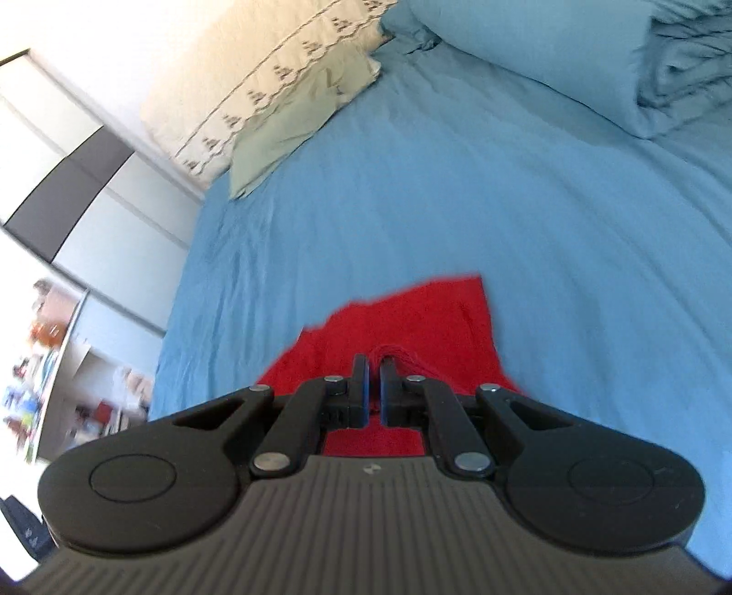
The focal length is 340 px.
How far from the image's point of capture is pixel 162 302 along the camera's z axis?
109.6 centimetres

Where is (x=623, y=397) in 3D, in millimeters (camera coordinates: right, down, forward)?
(206, 87, 217)

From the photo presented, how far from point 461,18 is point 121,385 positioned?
5.210ft

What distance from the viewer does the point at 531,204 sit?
36.1 centimetres

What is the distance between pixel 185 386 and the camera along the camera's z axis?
695 millimetres

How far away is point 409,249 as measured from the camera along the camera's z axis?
458mm

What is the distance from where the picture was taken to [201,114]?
116.0 centimetres

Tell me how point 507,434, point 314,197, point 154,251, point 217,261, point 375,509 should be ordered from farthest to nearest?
point 154,251 → point 217,261 → point 314,197 → point 507,434 → point 375,509

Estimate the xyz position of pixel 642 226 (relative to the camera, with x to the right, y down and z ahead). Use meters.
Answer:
(0.269, -0.066, 0.259)

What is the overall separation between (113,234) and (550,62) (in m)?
1.425

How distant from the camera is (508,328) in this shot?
0.318 m

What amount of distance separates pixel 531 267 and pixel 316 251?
1.271ft

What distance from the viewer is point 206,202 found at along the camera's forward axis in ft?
4.156

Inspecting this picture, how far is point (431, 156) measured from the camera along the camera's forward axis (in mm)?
525

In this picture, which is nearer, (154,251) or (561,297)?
(561,297)

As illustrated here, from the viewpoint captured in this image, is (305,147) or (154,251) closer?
(305,147)

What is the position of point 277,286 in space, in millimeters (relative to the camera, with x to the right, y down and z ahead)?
(-187, -11, 637)

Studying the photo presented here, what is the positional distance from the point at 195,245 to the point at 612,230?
47.55 inches

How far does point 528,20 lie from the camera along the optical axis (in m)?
0.330

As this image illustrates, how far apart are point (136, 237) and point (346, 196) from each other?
1017mm

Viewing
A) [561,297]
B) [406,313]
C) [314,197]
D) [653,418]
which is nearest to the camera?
[653,418]

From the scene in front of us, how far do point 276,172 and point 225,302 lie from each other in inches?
17.38
